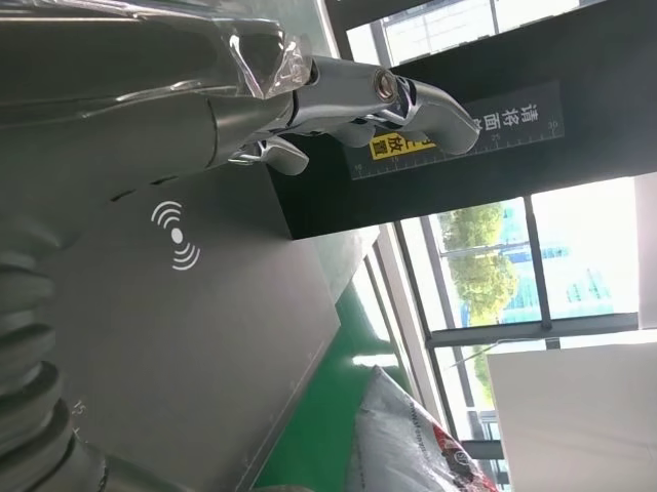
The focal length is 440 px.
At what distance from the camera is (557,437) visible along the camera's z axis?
1831 millimetres

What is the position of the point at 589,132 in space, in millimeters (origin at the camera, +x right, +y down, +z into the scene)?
(215, -93, 346)

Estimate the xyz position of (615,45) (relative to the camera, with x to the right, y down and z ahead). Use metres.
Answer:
(0.220, -0.154, 0.320)

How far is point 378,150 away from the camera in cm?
41.1

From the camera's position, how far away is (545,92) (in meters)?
0.347

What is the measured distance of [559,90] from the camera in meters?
0.343

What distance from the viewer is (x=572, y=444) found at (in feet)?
5.956

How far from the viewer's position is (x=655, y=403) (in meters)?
1.692

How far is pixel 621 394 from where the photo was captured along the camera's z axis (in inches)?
68.01

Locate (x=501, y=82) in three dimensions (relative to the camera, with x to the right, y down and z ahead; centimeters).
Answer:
(14.4, -13.6, 35.6)

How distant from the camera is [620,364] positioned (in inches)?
67.61

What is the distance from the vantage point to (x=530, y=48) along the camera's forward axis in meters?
0.341
